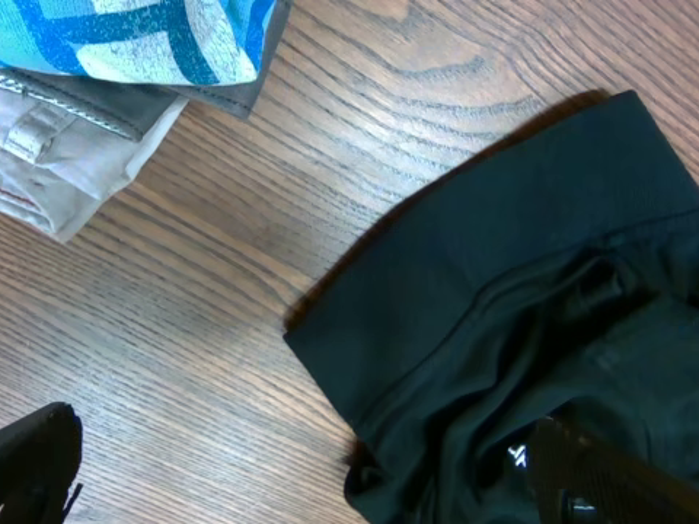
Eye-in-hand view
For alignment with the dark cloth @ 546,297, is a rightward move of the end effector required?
yep
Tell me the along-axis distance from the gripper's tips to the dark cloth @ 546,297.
0.113 meters more.
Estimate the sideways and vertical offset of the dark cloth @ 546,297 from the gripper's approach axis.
Shift 0.108 meters right and 0.035 meters down.
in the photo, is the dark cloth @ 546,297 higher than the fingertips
Yep.
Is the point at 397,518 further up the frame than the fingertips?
Nope.
